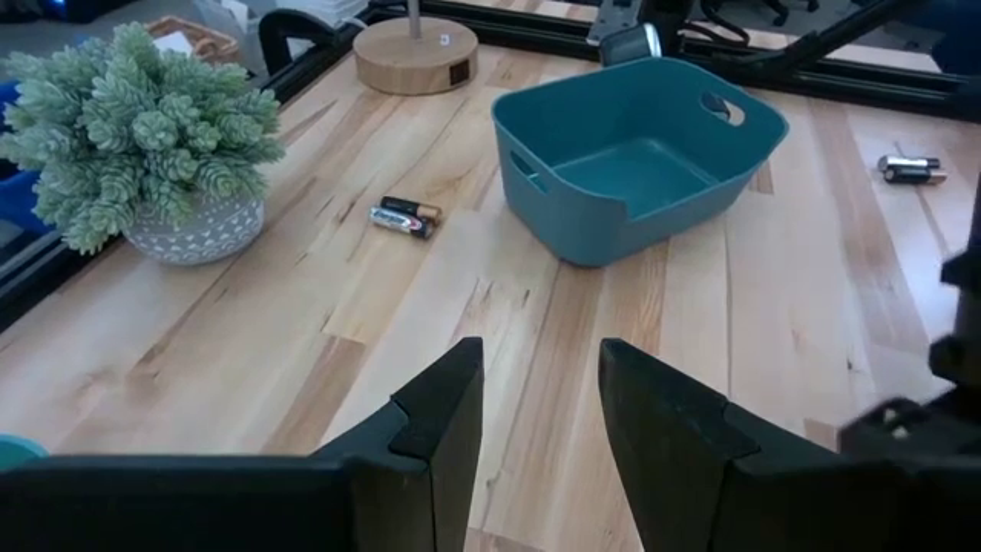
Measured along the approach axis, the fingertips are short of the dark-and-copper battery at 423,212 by 0.29 meters.
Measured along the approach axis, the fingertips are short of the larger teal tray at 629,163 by 0.37 meters.
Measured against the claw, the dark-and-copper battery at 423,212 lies left.
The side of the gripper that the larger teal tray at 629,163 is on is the right.
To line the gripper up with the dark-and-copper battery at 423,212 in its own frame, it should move 0.07 meters to the left and 0.03 meters down.
